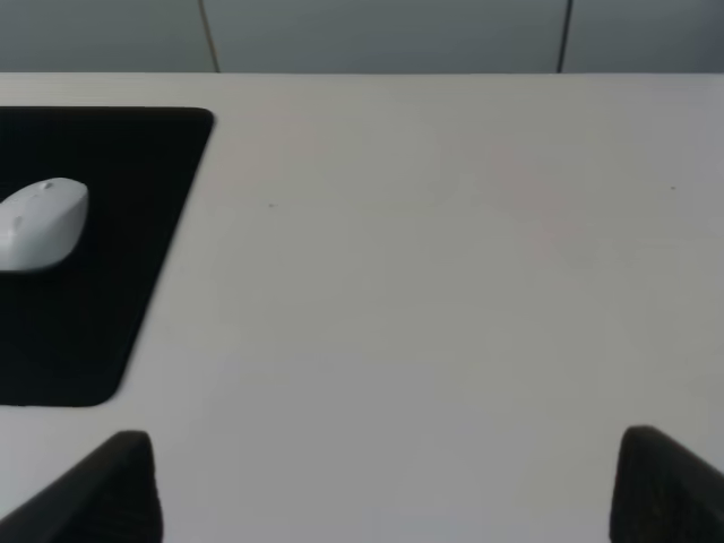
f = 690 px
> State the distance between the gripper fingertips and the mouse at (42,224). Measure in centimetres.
44.8 centimeters
